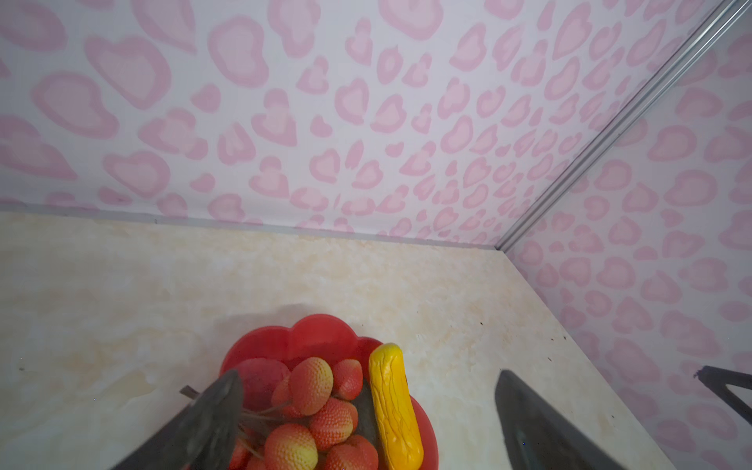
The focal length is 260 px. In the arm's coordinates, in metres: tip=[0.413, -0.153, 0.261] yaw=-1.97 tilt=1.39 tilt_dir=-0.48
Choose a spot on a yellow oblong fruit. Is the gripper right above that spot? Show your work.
Yellow oblong fruit: at (394, 407)
Spot straight below the gripper: below the picture
Offset right in the picture ≈ 0.115 m
Offset up in the picture ≈ 0.073 m
Picture right, in the arm's axes = (cos(yaw), sin(yaw)) = (cos(-1.97), sin(-1.97)) = (-0.389, -0.921)
Picture up, in the arm's axes = (-sin(yaw), cos(yaw)) = (0.921, -0.389)
Move = offset right * picture right + offset up * picture up = 0.115 * (-0.389, -0.921) + 0.073 * (0.921, -0.389) = (0.022, -0.134) m
Goal = tip + move = (0.413, -0.153) + (0.022, -0.134) = (0.435, -0.287) m
Distance to move = sqrt(0.022^2 + (-0.134)^2) = 0.136 m
Lined up (within 0.02 m)? 0.136 >= 0.02, so no
